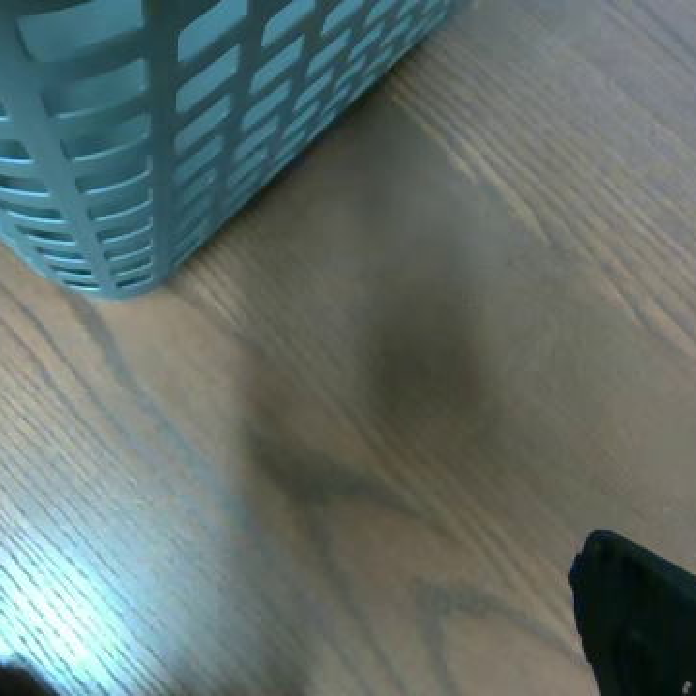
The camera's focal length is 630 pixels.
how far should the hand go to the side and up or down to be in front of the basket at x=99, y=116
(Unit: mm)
Left: 41 millimeters; up: 55 millimeters.
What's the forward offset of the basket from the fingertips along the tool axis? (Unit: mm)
96 millimeters.
